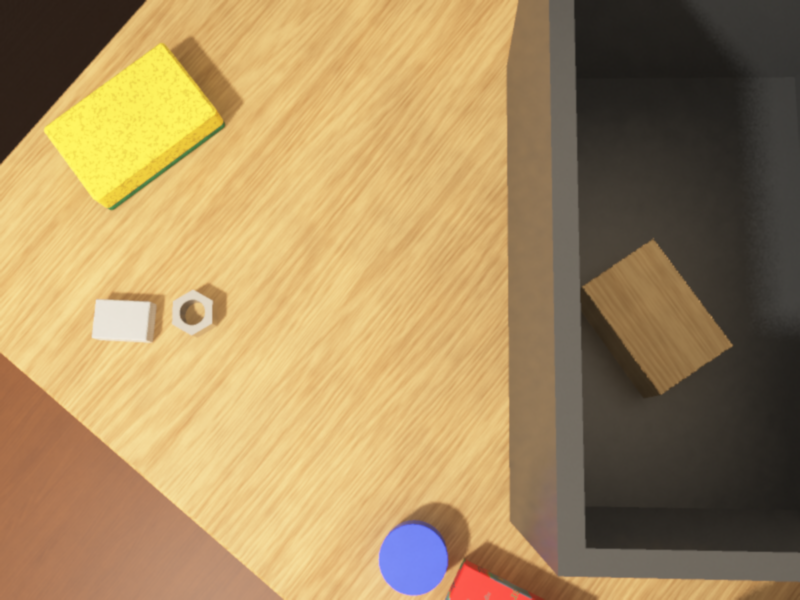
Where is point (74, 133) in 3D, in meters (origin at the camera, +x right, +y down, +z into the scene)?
(-0.212, -0.108, 0.555)

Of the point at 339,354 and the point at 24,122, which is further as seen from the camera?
the point at 24,122

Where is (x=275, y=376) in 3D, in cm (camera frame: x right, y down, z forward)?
(-8.1, 4.9, 55.1)

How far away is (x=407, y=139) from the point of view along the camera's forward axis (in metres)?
0.57

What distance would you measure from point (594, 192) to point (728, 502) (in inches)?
8.32

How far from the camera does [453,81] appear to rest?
1.897 feet

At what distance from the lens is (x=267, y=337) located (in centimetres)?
55.5

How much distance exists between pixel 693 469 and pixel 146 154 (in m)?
0.40

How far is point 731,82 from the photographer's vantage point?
0.57m

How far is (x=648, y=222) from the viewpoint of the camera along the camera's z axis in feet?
1.81

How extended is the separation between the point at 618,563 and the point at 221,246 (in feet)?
1.15

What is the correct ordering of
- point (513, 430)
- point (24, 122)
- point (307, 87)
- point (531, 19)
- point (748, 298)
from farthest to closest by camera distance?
point (24, 122) > point (307, 87) > point (748, 298) > point (513, 430) > point (531, 19)

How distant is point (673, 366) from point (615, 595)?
0.479 feet

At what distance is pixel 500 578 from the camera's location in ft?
1.69

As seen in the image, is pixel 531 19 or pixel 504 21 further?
pixel 504 21

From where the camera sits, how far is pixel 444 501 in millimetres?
533

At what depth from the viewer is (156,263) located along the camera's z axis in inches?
22.32

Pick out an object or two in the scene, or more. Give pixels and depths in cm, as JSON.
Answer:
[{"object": "block", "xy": [124, 320], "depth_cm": 54.8}, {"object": "sponge", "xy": [134, 127], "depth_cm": 55.4}]
